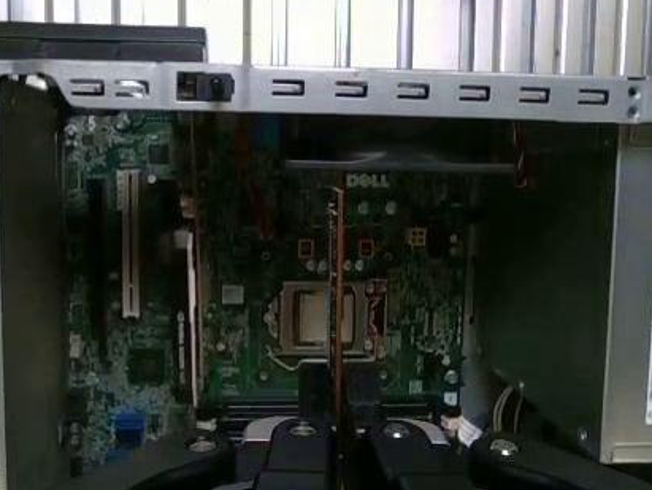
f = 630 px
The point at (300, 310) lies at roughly 385 mm from the camera.
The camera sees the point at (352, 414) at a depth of 140 mm.
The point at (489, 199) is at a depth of 388 mm.
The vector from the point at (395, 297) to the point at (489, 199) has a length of 83 mm.
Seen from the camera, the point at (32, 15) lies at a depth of 357 mm.
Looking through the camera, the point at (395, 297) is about 397 mm away.
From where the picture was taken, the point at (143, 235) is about 364 mm away.
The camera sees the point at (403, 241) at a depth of 392 mm.
